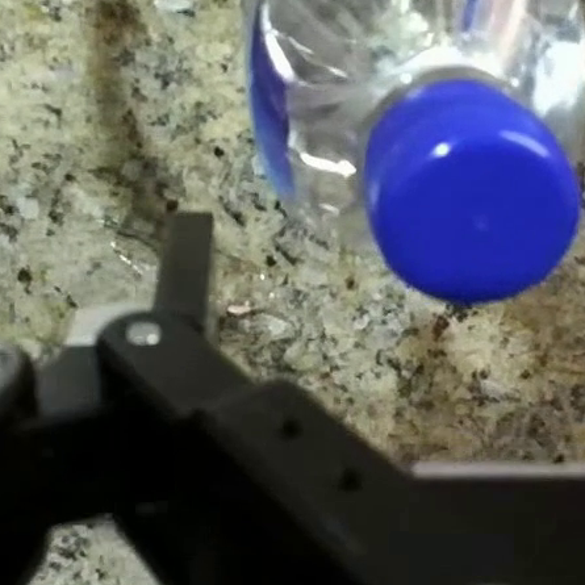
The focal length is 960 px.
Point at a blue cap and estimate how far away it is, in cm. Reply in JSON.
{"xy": [475, 200], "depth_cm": 13.3}
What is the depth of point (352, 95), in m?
0.160
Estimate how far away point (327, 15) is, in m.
0.167
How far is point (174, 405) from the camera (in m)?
0.102
